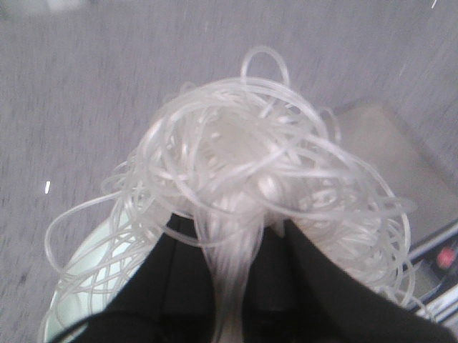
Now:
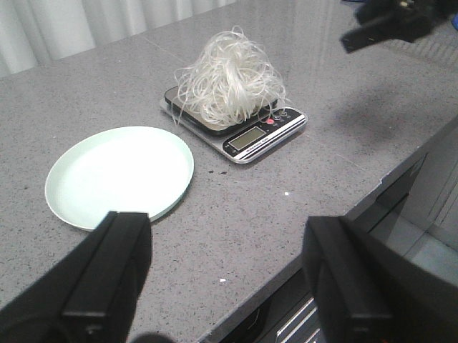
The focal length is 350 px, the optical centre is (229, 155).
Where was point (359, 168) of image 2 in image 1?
out of view
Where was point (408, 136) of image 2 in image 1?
out of view
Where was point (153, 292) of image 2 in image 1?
out of view
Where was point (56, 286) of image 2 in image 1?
on the gripper
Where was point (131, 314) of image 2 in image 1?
on the gripper
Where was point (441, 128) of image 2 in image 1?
out of view
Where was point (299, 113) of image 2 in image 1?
out of view
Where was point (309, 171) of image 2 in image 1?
out of view
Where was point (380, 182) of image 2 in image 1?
out of view
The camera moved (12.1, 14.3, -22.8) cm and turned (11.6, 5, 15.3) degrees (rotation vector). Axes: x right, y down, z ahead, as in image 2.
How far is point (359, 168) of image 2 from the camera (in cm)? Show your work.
In image 1: out of view, so can't triangulate
Estimated depth: about 46.7 cm
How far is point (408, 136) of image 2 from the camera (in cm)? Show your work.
In image 1: out of view, so can't triangulate
Estimated depth: about 51.3 cm
